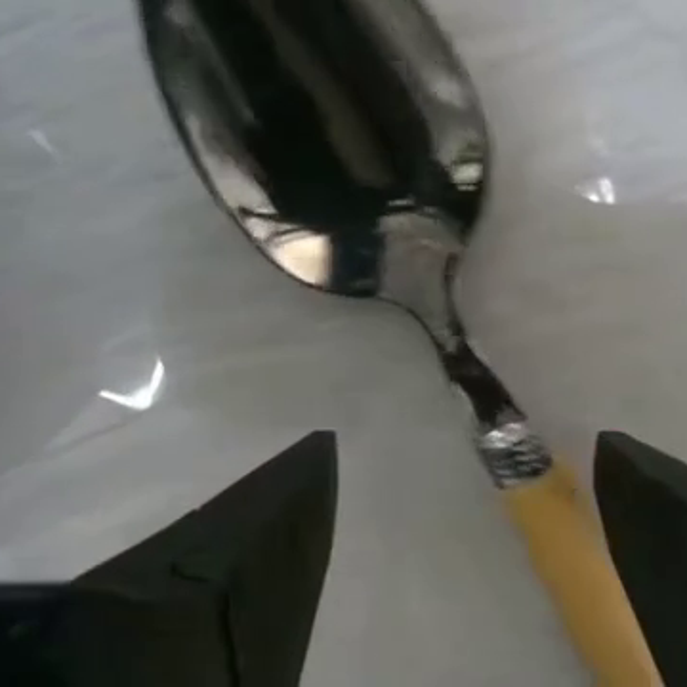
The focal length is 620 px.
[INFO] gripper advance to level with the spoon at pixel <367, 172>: 9 mm
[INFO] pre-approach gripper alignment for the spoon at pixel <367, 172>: Left 18 mm and up 48 mm
